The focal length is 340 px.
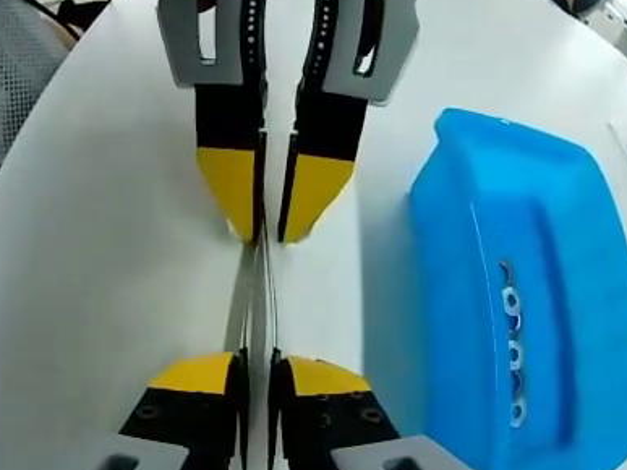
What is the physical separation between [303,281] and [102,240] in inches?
3.60

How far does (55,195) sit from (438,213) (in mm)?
181

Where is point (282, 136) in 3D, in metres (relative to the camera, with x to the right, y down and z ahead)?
(-0.016, -0.052, 0.177)

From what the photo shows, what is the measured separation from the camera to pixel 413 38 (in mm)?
89

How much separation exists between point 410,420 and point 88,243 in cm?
16.0

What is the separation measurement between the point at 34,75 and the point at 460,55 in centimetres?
35.0

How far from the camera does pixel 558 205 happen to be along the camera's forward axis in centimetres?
17.7

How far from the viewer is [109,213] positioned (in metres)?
0.139

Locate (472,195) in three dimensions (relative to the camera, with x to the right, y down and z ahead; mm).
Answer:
(58, -13, 114)

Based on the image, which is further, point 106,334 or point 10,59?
point 10,59

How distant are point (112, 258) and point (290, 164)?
0.088 metres

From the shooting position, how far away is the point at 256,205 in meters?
0.127

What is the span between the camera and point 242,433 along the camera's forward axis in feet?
0.365

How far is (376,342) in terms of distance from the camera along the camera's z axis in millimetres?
138

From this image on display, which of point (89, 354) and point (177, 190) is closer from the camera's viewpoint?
point (89, 354)

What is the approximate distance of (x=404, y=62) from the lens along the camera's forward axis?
0.311 ft

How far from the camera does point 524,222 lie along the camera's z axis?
18.1 cm

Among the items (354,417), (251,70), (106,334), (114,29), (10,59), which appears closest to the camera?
(354,417)

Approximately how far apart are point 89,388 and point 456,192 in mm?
162

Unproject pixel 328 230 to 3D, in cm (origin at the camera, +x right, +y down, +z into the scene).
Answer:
(0.7, -0.2, 15.7)

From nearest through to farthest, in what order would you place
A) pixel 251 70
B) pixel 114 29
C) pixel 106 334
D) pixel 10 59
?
pixel 251 70, pixel 106 334, pixel 10 59, pixel 114 29

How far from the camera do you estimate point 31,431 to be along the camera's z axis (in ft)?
0.290
